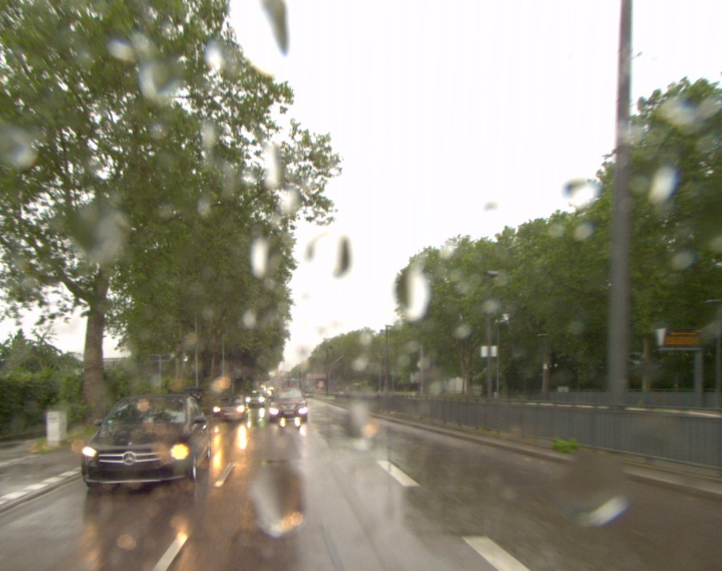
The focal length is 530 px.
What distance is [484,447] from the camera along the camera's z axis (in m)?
13.5

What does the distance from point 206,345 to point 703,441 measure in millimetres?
44518

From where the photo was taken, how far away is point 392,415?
83.3 ft

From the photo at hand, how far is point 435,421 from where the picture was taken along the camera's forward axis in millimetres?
20008

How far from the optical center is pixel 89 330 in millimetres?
19165

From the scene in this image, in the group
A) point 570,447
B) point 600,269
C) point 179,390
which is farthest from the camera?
point 600,269

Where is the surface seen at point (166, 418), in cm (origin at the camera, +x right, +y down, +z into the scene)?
(-387, 257, 983)

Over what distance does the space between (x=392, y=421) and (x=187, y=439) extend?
630 inches

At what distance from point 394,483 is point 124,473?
14.3 ft

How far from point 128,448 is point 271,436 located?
10980 mm

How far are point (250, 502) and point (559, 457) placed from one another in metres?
6.48

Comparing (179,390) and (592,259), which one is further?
(592,259)

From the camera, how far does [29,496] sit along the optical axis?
757cm

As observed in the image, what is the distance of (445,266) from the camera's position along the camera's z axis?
3106 inches

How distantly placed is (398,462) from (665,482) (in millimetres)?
4663

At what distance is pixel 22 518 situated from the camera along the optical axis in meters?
6.25

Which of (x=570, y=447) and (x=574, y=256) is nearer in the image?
(x=570, y=447)

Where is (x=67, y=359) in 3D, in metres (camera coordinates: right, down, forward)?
(-29.80, 7.19, 49.94)

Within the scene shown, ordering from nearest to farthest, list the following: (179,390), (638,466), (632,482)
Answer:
(632,482) < (638,466) < (179,390)

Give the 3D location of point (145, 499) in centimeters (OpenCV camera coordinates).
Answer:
(-328, 319, 727)

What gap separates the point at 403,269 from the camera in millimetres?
81637

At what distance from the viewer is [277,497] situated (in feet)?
25.1

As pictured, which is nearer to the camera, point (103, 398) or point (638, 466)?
point (638, 466)
